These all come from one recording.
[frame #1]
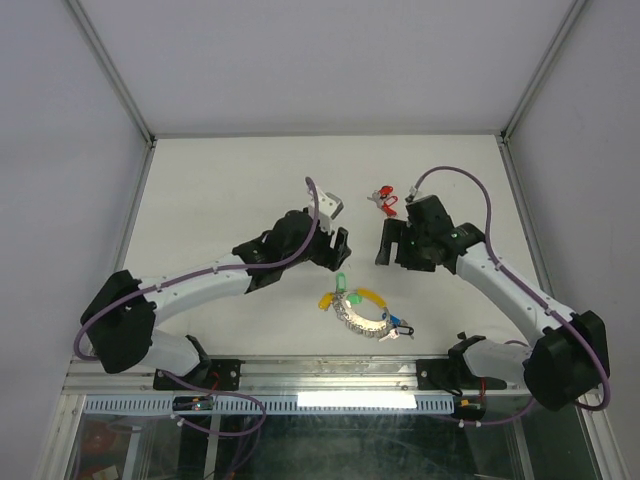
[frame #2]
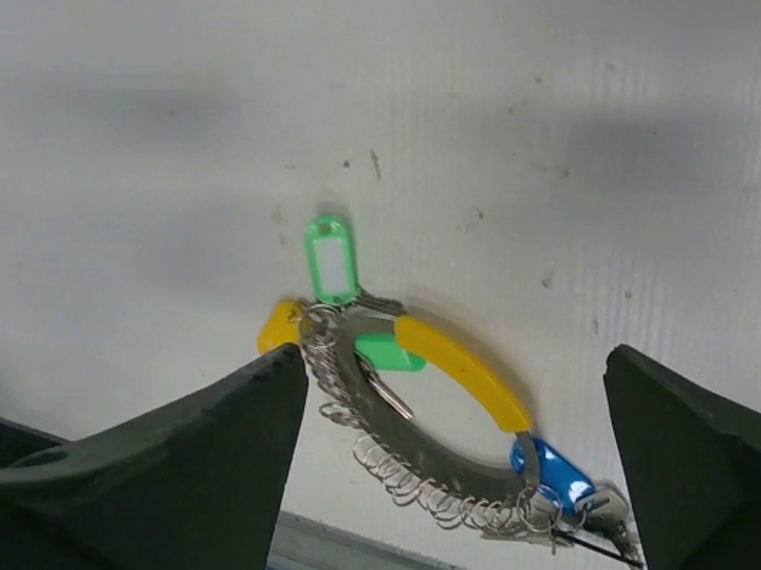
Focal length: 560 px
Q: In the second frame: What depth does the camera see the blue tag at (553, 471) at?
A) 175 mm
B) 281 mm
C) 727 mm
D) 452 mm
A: B
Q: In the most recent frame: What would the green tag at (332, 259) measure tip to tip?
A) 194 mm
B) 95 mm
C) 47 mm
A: C
